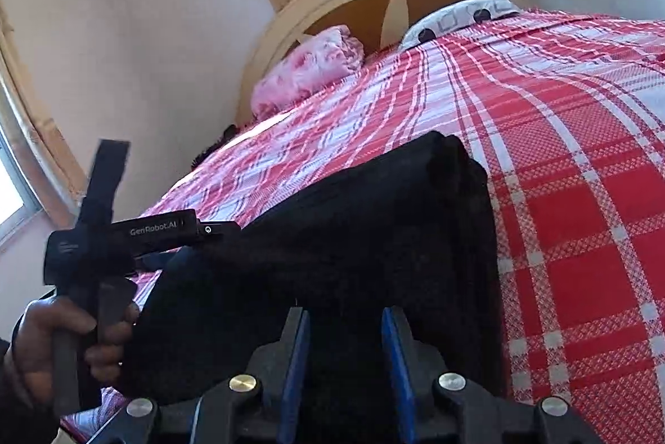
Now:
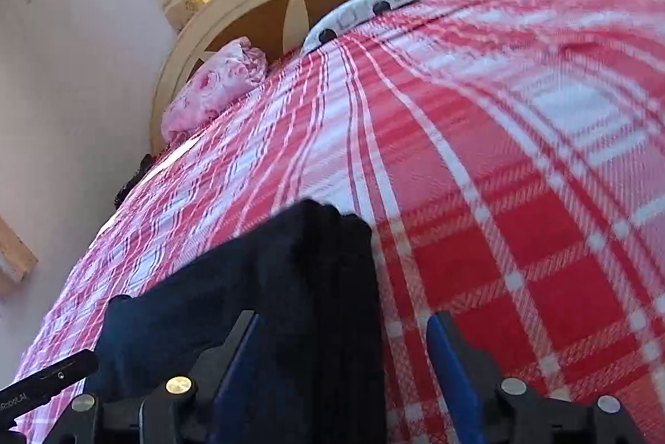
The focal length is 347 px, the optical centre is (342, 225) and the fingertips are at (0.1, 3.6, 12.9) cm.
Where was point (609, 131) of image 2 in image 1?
out of view
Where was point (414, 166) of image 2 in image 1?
[527, 132]
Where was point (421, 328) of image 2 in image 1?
[532, 267]
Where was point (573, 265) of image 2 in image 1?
out of view
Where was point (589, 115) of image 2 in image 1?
out of view
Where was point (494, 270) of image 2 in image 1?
[602, 223]
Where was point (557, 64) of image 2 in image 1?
[656, 68]
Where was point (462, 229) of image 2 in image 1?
[573, 186]
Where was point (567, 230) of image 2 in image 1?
out of view
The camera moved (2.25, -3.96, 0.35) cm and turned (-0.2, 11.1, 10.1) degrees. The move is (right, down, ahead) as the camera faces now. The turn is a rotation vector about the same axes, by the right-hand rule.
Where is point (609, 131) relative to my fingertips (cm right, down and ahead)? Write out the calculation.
Same point in image 1: out of view, so can't triangulate
Estimated depth ≈ 13.8 cm
Right of the camera ≈ 14.1 cm
Down from the camera ≈ -5.0 cm
From the fingertips = (right, down, depth) − fingertips = (14.1, -5.0, 13.8) − (0.1, 3.6, 12.9) = (14.0, -8.6, 0.9) cm
Would closing now pinch that exact spot? no
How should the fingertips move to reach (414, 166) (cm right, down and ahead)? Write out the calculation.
Same point in image 1: (527, 132)
Lens distortion: too large to triangulate
Estimated depth ≈ 20.5 cm
Right of the camera ≈ 4.4 cm
Down from the camera ≈ -3.6 cm
From the fingertips = (right, down, depth) − fingertips = (4.4, -3.6, 20.5) − (0.1, 3.6, 12.9) = (4.3, -7.2, 7.6) cm
Would closing now pinch that exact spot? no
